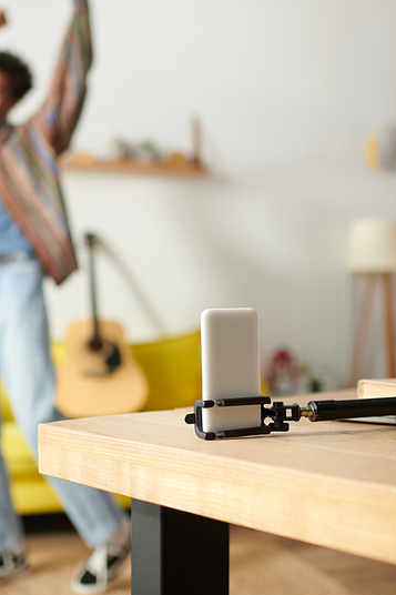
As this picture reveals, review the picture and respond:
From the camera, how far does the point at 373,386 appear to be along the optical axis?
0.72m

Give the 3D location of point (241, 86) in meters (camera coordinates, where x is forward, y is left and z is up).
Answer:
(3.19, -0.20, 0.99)

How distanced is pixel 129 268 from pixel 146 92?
0.78 m

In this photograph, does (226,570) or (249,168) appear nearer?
(226,570)

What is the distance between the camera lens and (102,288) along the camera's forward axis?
292 cm

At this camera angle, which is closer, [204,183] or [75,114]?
[75,114]

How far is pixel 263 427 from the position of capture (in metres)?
0.56

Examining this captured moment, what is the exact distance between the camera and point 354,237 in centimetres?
319

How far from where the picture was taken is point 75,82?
206 cm

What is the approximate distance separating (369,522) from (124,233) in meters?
2.64

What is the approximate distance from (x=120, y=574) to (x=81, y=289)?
4.39ft

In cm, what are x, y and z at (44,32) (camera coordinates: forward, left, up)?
(284, 65, 112)

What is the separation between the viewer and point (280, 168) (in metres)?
3.28

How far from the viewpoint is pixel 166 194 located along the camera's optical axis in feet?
9.94

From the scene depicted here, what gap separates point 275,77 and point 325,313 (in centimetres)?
116

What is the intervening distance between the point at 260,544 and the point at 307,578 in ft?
1.04

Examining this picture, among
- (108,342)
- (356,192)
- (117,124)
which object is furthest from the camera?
(356,192)

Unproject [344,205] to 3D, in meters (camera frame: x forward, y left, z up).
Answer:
(3.43, -0.73, 0.46)

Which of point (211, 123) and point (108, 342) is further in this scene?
point (211, 123)

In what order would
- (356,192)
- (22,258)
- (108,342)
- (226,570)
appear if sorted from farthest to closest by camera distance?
1. (356,192)
2. (108,342)
3. (22,258)
4. (226,570)

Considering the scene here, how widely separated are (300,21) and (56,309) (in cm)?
183

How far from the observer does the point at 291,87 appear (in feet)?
10.9

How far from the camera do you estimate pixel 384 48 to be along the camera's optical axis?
11.6 ft
